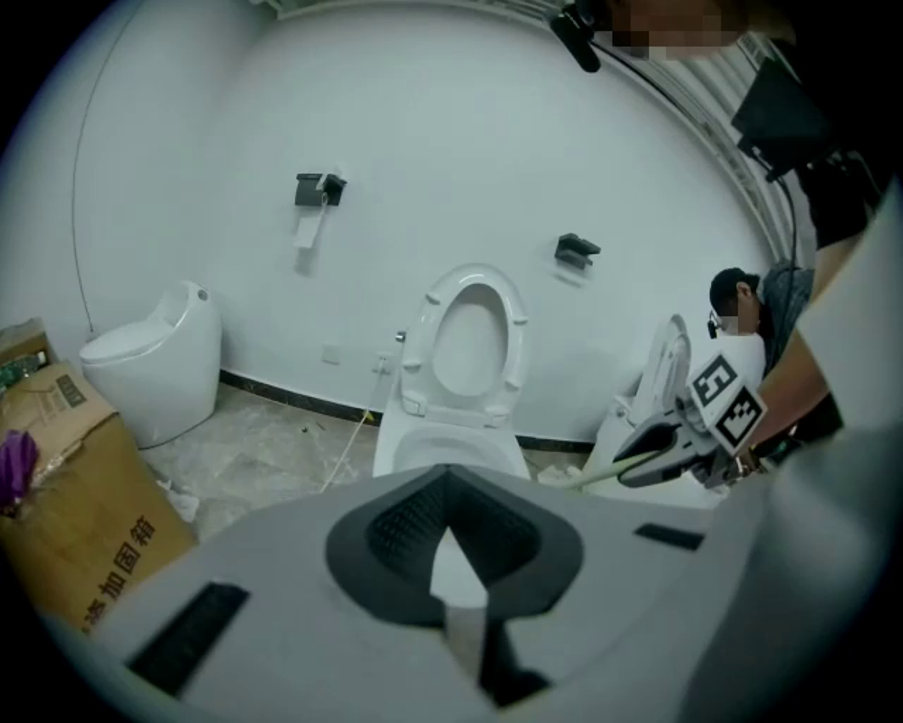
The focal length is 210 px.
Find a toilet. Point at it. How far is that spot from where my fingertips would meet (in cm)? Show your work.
Where the fingertips would meet: at (465, 459), depth ≈ 11.0 cm
Toilet: at (453, 422), depth ≈ 58.7 cm
Ahead = object depth - fingertip depth = 58.7 - 11.0 = 47.7 cm
Right of the fingertips ≈ 0.0 cm
Down from the fingertips ≈ 12.0 cm
Distance = sqrt(ahead^2 + right^2 + down^2) = sqrt(47.7^2 + 0.0^2 + 12.0^2) = 49.2 cm
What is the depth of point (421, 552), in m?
0.08
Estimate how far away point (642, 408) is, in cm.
72.5
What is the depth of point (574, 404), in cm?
111.0
